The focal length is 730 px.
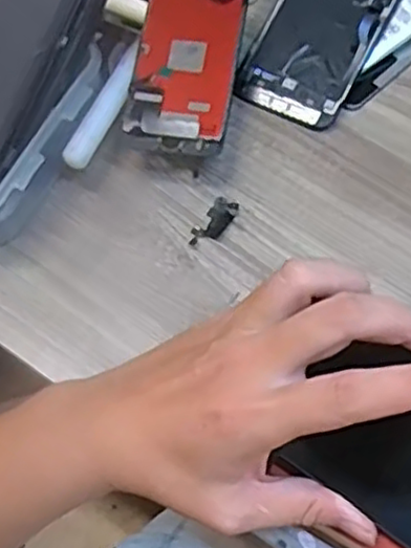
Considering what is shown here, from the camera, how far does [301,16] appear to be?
50.1cm

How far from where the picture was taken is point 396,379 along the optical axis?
274 mm

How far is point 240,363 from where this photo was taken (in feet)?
1.03

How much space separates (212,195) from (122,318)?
0.10 meters

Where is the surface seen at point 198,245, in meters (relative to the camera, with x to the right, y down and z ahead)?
(-0.004, -0.017, 0.451)

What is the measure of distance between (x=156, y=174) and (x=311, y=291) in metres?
0.19

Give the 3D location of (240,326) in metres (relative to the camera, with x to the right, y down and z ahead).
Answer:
(0.016, 0.023, 0.325)

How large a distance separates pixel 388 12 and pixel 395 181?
0.385ft

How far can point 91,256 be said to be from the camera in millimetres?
449

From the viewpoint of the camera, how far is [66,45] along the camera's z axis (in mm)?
430

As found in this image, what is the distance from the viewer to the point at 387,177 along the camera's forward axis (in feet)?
1.51

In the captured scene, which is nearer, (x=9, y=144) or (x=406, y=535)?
(x=9, y=144)

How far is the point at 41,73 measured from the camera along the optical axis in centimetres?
42.7

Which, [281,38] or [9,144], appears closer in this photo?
[9,144]

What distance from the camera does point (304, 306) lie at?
31.2 cm

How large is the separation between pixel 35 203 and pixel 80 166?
1.48 inches

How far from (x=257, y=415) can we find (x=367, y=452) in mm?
315

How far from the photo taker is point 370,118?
47.7cm

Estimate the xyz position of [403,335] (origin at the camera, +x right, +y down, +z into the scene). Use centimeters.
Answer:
(8.4, 2.6, 30.4)

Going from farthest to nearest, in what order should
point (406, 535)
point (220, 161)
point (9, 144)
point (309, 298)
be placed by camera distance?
point (406, 535), point (220, 161), point (9, 144), point (309, 298)

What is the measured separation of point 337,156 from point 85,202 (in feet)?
0.53

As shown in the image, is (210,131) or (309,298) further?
(210,131)

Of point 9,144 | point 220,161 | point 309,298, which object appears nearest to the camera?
point 309,298
